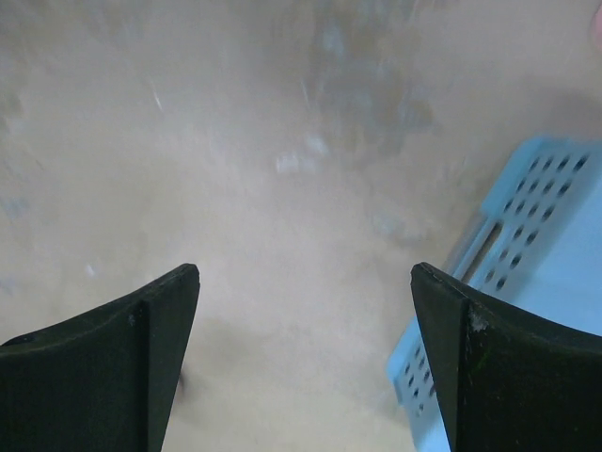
estimated depth of the spot at pixel [281, 347]: 292 millimetres
d(the spot at pixel [90, 433], the spot at pixel [281, 347]): 222 millimetres
the spot at pixel [90, 433] depth: 78 millimetres
the spot at pixel [166, 263] observed depth: 298 millimetres
the spot at pixel [193, 151] range from camera: 283 millimetres
camera depth of the spot at pixel [407, 250]: 269 millimetres
